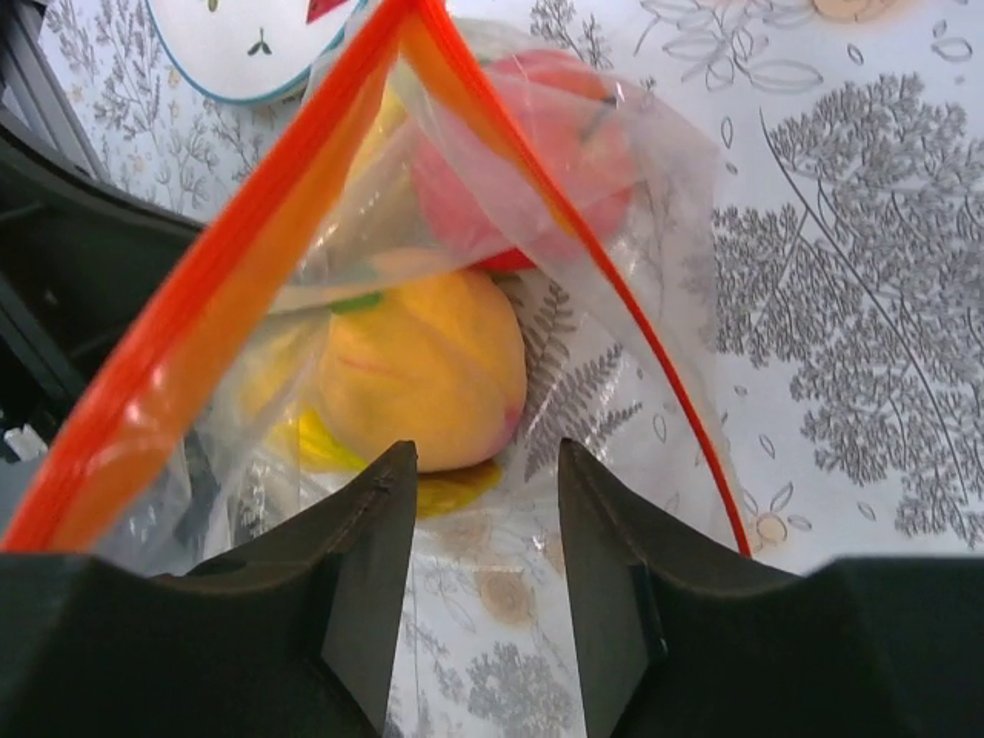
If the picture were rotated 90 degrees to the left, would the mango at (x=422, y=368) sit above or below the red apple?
Below

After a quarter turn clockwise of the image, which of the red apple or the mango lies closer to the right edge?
The red apple

